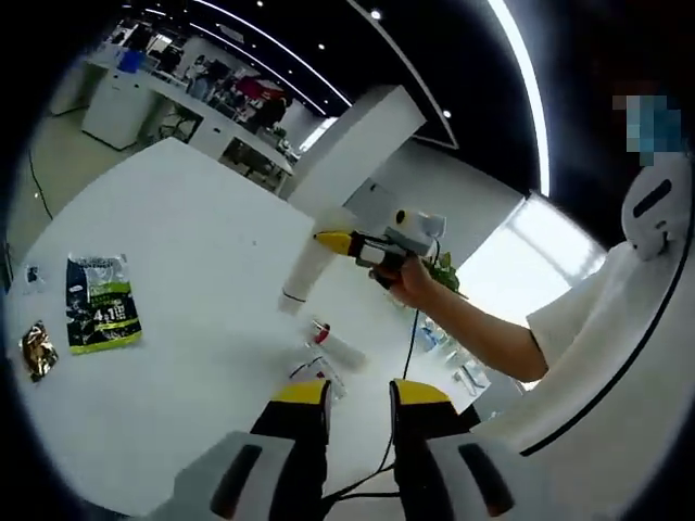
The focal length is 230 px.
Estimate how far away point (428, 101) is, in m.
2.271
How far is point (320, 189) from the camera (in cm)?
275.1
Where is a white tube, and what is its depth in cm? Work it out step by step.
Pixel: (315, 257)
Endpoints: (301, 251), (325, 267)
Size in the image = √((325 − 301)² + (267 − 251)²) = 29 px
Actual size ≈ 4.2 cm
Distance = focal length × actual size / size in the image = 230 × 4.2 / 29 = 33.3 cm
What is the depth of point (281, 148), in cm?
404.4
